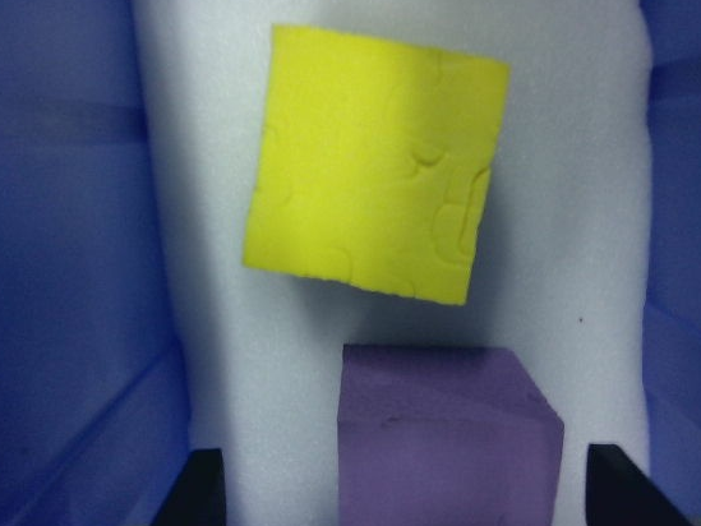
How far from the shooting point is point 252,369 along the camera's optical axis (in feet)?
0.725

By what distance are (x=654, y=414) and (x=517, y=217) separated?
0.289 ft

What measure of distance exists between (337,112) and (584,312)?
125 mm

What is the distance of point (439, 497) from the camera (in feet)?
0.530

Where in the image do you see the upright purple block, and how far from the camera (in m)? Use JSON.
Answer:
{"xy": [446, 452], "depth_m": 0.160}

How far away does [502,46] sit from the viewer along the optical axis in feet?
0.655

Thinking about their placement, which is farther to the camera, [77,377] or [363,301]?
[363,301]

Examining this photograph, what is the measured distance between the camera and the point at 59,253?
0.149 metres

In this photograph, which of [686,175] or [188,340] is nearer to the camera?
[686,175]

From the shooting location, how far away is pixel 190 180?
0.209 meters

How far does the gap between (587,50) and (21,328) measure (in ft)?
0.619

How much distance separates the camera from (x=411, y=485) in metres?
0.161

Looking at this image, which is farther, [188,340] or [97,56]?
[188,340]

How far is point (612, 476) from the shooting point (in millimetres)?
126

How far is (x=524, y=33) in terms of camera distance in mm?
199

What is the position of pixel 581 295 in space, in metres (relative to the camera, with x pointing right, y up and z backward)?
(0.084, -0.012, -0.214)

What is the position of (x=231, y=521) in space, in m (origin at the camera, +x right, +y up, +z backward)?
(-0.046, -0.100, -0.231)
